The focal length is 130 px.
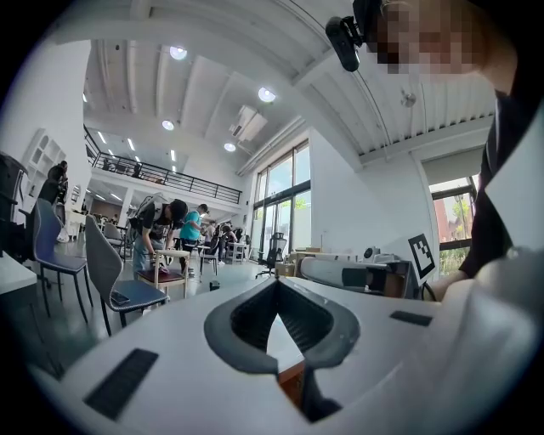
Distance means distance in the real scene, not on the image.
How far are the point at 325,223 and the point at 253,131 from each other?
14.115 ft

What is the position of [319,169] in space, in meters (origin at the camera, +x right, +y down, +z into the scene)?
(1.145, -1.138, 3.023)

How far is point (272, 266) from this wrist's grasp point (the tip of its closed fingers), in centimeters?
287.7

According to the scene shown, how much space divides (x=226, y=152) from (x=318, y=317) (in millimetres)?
7154

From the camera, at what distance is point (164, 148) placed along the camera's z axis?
14.258 ft

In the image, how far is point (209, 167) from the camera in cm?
557.1

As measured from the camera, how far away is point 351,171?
233.4cm

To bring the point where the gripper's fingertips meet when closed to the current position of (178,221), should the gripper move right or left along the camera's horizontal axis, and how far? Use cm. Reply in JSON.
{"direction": "left", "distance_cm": 94.6}

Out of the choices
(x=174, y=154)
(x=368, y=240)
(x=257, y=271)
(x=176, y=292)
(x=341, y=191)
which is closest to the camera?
(x=176, y=292)

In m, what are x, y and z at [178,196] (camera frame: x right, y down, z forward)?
(-3.932, -0.746, 4.565)

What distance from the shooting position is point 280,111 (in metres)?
3.791

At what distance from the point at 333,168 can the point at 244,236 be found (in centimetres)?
405.8

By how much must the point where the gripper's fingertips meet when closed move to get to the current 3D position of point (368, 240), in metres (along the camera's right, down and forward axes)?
(1.616, 0.381, 1.775)

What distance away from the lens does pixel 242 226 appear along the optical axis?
5.715m

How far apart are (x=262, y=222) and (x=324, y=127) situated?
412.0cm

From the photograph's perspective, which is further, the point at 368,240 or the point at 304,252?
the point at 304,252

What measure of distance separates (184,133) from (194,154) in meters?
1.145

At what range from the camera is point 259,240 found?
16.540 feet

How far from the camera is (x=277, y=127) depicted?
4432mm

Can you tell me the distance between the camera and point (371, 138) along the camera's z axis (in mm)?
1650

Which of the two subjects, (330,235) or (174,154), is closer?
(330,235)

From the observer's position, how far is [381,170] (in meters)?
1.848

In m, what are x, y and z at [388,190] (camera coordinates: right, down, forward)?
(1.942, -0.405, 1.715)

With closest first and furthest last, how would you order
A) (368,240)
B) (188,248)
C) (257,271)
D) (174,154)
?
(368,240) → (188,248) → (257,271) → (174,154)

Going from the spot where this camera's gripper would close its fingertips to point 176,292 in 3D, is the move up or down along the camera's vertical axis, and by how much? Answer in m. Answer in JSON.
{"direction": "down", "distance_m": 0.998}

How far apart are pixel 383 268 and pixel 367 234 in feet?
7.721
